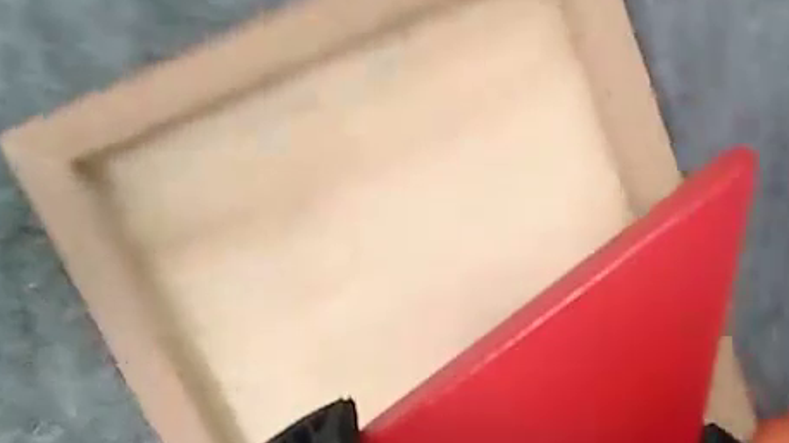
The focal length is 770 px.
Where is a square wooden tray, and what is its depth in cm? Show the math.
Pixel: (309, 205)
Endpoints: (95, 317), (644, 67)
Span in the image = √((644 − 95)² + (317 − 67)²) = 603 px
Real span ≈ 12.7 cm
Distance from the camera = focal length × real span / span in the image = 770 × 12.7 / 603 = 16.2 cm
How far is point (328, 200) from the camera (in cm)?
16.8
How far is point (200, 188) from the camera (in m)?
0.165
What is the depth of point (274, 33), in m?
0.157
